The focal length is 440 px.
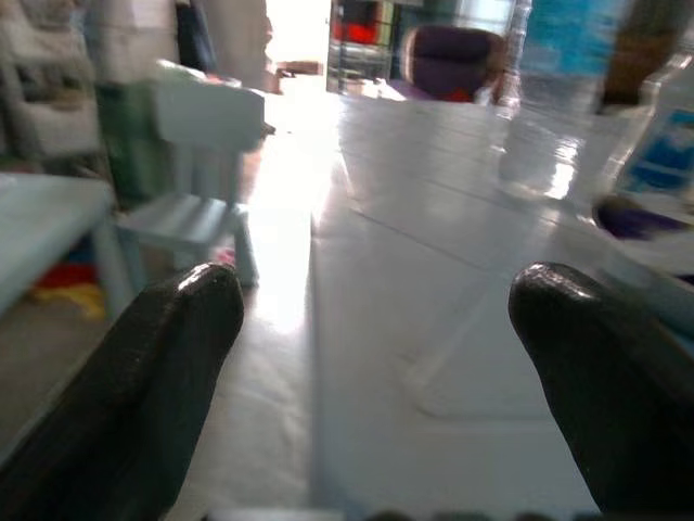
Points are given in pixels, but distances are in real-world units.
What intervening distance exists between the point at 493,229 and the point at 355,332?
6.43 inches

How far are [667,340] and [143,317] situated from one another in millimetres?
81

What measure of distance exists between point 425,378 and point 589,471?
86 mm

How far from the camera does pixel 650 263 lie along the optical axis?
0.684 ft

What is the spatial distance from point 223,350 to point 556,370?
6.9cm

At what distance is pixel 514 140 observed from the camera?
358 millimetres

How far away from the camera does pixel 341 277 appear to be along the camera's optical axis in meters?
0.220

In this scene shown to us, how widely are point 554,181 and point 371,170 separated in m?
0.154

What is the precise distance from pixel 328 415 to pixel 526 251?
187 millimetres

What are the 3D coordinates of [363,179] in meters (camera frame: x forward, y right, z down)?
(0.373, 0.012, -0.069)

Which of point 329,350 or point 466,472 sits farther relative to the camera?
point 329,350

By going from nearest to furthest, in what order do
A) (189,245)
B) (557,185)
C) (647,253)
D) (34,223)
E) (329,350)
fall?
(329,350)
(647,253)
(557,185)
(34,223)
(189,245)

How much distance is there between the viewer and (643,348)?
6.5 centimetres

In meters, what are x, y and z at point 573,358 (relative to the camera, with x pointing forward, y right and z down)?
(0.080, 0.041, 0.018)

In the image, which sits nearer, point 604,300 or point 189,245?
point 604,300

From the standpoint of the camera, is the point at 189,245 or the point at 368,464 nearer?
the point at 368,464

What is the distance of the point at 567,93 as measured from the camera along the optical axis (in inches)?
12.69

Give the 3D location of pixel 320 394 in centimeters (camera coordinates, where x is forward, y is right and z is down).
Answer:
(15.2, -1.0, 4.6)

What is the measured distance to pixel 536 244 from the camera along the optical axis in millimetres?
286

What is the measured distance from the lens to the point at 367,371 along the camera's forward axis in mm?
161

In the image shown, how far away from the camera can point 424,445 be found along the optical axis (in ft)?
0.442

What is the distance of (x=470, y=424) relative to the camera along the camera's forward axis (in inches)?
5.66

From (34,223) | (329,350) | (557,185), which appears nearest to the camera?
(329,350)
